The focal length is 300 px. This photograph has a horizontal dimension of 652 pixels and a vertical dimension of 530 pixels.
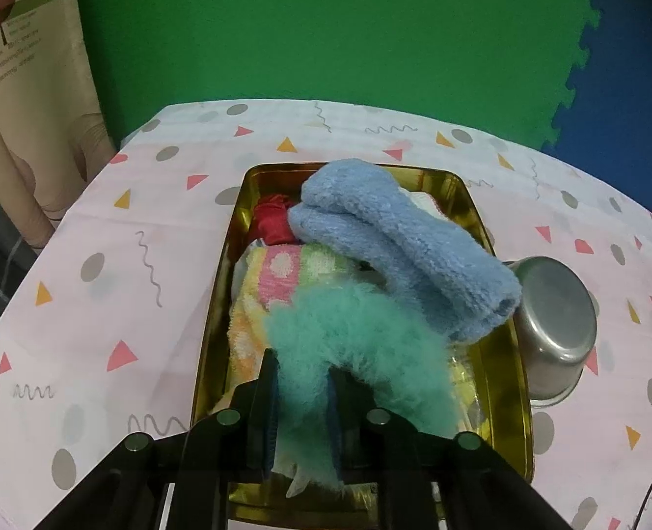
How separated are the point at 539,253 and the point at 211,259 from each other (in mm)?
304

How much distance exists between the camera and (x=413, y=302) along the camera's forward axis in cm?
11.8

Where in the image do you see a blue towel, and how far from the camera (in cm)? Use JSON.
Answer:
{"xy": [405, 243], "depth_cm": 11.2}

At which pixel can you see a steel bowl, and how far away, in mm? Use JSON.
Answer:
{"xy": [552, 326], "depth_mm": 159}

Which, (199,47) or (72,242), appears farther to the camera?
(199,47)

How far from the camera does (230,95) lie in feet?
1.34

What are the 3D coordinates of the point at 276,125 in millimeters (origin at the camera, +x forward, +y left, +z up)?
(353, 60, 178)

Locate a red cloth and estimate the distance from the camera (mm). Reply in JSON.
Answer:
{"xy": [275, 221], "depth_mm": 200}

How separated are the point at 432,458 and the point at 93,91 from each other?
1.976ft

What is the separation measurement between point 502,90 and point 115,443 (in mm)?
562

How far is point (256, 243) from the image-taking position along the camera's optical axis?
20.5cm

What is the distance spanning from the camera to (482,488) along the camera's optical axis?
50mm

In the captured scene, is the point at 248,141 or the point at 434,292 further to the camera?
the point at 248,141

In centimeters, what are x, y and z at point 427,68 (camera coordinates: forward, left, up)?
(32.7, -14.1, 26.3)

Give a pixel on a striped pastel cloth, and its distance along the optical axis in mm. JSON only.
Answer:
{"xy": [267, 292], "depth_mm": 150}

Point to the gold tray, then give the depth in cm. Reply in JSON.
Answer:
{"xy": [505, 380], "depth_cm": 14.7}

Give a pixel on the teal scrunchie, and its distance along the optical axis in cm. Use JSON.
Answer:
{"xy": [351, 341], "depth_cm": 11.4}

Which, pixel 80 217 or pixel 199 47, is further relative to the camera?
pixel 199 47

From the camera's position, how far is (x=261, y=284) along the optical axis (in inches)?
6.00

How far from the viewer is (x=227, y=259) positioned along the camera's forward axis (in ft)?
0.60

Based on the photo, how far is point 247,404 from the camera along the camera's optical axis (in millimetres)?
85

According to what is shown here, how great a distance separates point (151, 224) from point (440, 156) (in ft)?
1.05

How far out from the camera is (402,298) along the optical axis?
0.393ft
